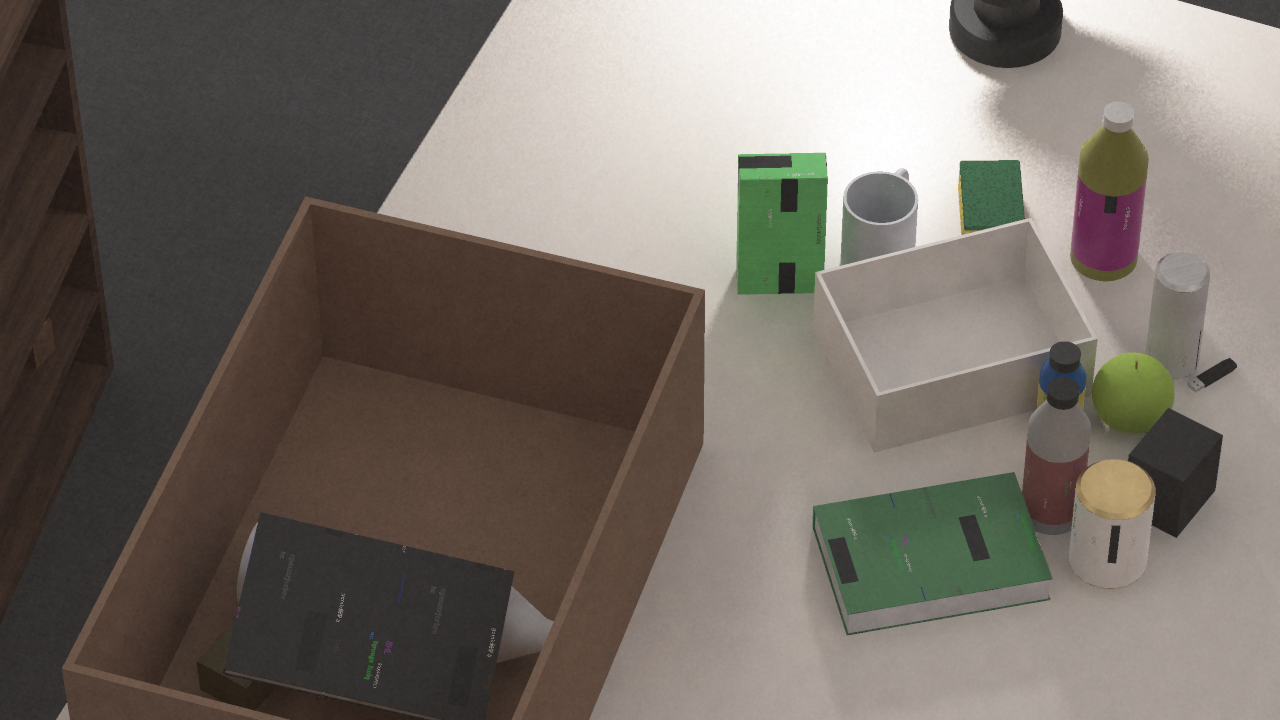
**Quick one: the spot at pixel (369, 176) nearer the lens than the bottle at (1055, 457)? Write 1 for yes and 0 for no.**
0

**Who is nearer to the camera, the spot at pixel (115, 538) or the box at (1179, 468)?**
the box at (1179, 468)

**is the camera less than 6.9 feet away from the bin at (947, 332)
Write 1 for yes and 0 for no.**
0

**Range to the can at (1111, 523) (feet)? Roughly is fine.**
14 feet

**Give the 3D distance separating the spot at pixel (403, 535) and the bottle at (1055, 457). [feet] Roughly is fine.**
2 feet

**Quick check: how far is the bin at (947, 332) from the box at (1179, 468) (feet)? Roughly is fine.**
1 foot

